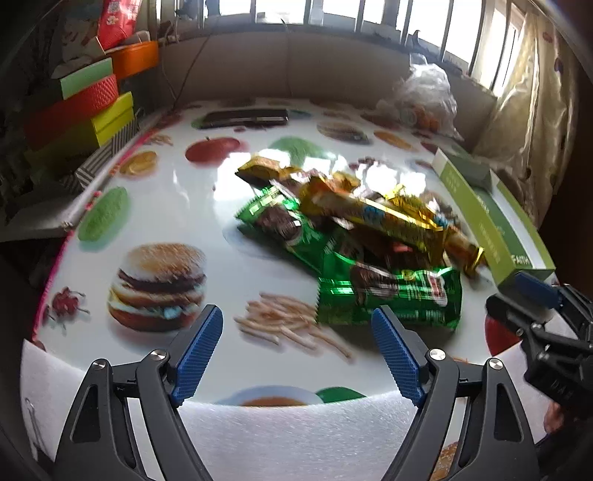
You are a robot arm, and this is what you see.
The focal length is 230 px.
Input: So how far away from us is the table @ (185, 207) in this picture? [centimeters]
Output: 21.5
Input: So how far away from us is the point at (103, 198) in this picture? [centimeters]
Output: 21.7
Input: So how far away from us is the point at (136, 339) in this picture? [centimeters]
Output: 12.9
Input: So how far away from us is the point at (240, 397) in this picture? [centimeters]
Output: 11.8
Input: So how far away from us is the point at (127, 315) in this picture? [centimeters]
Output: 13.9
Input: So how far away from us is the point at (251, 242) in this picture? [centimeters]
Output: 19.3
